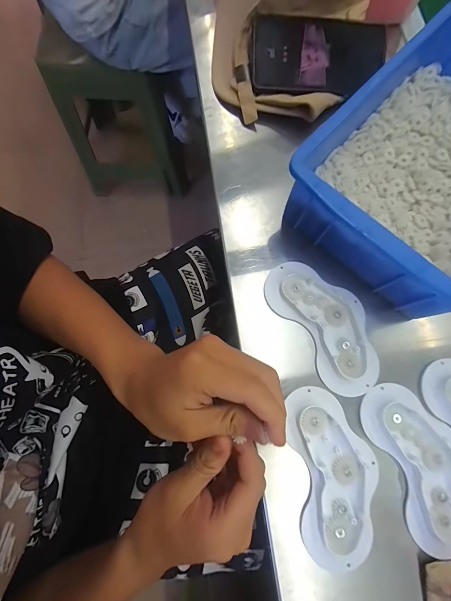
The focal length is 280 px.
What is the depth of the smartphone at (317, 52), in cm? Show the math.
Edge pixels: (249, 53), (384, 61)
True span across the view ≈ 16.4 cm
Span in pixels = sqrt((384 - 249)^2 + (61 - 53)^2) = 135 px
Depth = focal length * true span / span in pixels = 280 * 16.4 / 135 = 34.0 cm
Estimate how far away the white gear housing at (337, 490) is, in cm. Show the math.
Edge pixels: (319, 387), (345, 572)
True span across the view ≈ 17.2 cm
Span in pixels = sqrt((345 - 319)^2 + (572 - 387)^2) = 187 px
Depth = focal length * true span / span in pixels = 280 * 17.2 / 187 = 25.8 cm
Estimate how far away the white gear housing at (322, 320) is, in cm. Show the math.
Edge pixels: (285, 262), (373, 386)
True span across the view ≈ 15.8 cm
Span in pixels = sqrt((373 - 285)^2 + (386 - 262)^2) = 152 px
Depth = focal length * true span / span in pixels = 280 * 15.8 / 152 = 29.1 cm
